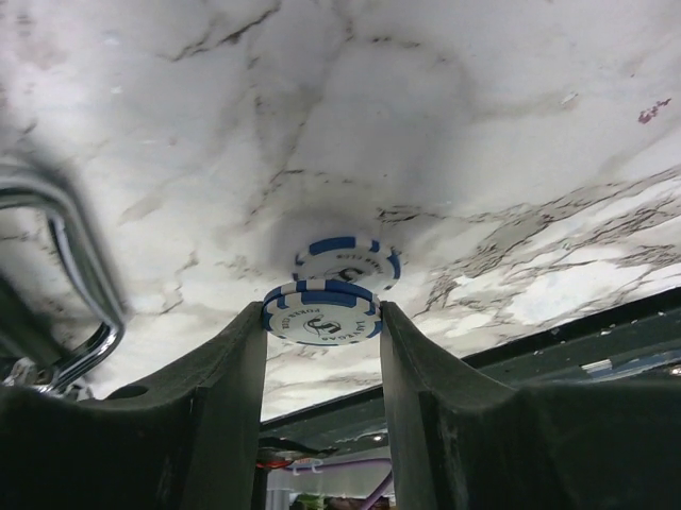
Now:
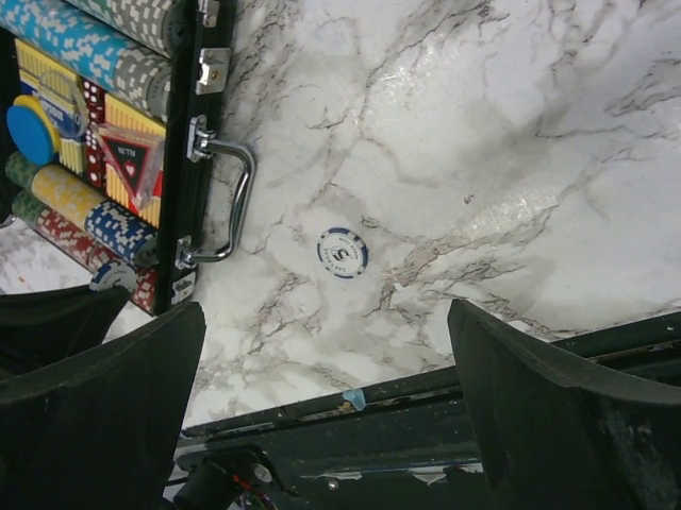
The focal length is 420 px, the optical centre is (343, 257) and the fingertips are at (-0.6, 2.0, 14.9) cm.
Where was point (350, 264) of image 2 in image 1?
[367, 281]
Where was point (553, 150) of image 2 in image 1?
out of view
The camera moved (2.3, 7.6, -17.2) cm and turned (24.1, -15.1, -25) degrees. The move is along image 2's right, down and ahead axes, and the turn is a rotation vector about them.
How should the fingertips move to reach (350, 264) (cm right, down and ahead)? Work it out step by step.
In image 1: (367, 281)
Lens distortion: small
Corrected for the turn = (367, 281) rotated by (-24.1, 15.1, 25) degrees = (433, 513)
Shift in y = 513 − 264 = 249 px
Pixels from centre = 513 − 257 = 256 px
Depth = (focal length × move down − pixels from centre × move ahead) ÷ shift = (420 × 7.6 − 256 × (-17.2)) ÷ 249 = (3192 − (-4403.2)) ÷ 249 = 7595.2 ÷ 249 = 30.5 cm
Right of the camera = (x − centre x) × depth ÷ focal length = (350 − 343) × 30.5 ÷ 420 = 0.5 cm
Down from the camera = (y − centre y) × depth ÷ focal length = (264 − 257) × 30.5 ÷ 420 = 0.5 cm
From the fingertips = (right, down, depth) − fingertips = (0.5, 0.5, 30.5) − (-0.6, 2.0, 14.9) = (1.1, -1.5, 15.6) cm
Would closing now pinch that exact spot? no
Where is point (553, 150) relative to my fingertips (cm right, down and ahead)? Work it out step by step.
In image 1: out of view, so can't triangulate
Estimated depth ≈ 21.6 cm
Right of the camera ≈ 11.0 cm
Down from the camera ≈ -5.6 cm
From the fingertips = (right, down, depth) − fingertips = (11.0, -5.6, 21.6) − (-0.6, 2.0, 14.9) = (11.6, -7.6, 6.7) cm
Would closing now pinch that exact spot? no
